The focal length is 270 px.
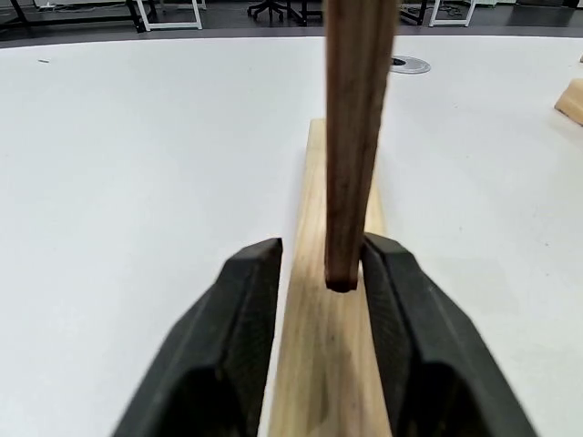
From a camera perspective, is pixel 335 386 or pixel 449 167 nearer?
pixel 335 386

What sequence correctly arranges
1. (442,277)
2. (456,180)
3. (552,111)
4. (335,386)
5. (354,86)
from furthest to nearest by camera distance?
1. (552,111)
2. (456,180)
3. (442,277)
4. (335,386)
5. (354,86)

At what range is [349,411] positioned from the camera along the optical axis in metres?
0.075

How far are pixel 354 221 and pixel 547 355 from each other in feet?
0.298

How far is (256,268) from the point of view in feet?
0.232

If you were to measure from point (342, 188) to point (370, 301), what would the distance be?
0.113 feet

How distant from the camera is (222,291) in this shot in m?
0.064

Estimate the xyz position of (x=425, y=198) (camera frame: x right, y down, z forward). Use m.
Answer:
(0.068, -0.020, 0.160)

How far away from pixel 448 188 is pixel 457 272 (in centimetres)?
6.4

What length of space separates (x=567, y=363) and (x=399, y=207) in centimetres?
9.3

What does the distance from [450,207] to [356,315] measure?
9.8cm

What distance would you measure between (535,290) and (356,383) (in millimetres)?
94

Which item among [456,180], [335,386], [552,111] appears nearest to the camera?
[335,386]

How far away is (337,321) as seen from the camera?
9.1 cm

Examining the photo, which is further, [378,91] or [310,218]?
[310,218]

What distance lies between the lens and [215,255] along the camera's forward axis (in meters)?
0.129

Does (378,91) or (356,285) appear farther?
(356,285)

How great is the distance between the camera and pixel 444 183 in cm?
17.0

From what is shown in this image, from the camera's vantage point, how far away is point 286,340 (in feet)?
0.295

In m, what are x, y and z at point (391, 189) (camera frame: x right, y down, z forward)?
(0.049, -0.025, 0.163)

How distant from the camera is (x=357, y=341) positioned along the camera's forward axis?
87 mm

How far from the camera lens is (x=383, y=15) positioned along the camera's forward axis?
4.5 centimetres

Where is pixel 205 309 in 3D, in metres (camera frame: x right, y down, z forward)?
(-0.023, 0.017, 0.061)
